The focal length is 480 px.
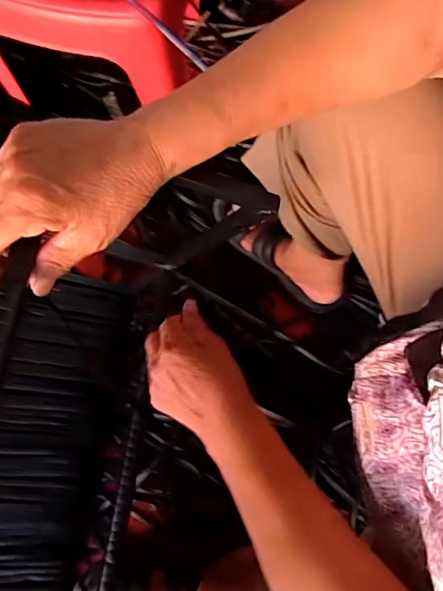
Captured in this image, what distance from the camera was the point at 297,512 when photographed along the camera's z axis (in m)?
0.353

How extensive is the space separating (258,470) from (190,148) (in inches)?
9.56

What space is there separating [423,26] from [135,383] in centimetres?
66.2

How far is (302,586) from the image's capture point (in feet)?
1.041

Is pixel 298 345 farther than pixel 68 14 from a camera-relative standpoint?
Yes

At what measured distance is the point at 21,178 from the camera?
27.2cm

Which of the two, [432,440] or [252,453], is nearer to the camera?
[432,440]

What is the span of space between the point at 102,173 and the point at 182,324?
206 millimetres

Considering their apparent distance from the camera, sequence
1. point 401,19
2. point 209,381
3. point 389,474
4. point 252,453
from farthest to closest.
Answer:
point 209,381, point 252,453, point 389,474, point 401,19

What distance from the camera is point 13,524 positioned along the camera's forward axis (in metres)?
0.710

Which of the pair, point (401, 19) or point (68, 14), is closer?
point (401, 19)

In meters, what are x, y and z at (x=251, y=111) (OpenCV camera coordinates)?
(0.019, -0.117, 0.294)

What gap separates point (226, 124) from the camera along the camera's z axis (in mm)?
295

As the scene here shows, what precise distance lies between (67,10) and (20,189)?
494 mm

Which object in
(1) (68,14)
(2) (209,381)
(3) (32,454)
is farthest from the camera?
(3) (32,454)

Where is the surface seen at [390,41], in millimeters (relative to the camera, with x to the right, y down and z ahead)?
(106, -160, 282)

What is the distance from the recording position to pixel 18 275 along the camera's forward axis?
1.031ft

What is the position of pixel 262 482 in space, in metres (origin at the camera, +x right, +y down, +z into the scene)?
(0.031, 0.138, 0.369)

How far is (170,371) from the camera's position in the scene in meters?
0.430

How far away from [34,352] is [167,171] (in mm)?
541

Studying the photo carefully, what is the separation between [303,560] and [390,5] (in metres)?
0.359

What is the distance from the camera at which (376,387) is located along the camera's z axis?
0.358 metres

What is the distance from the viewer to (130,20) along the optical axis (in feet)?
2.024
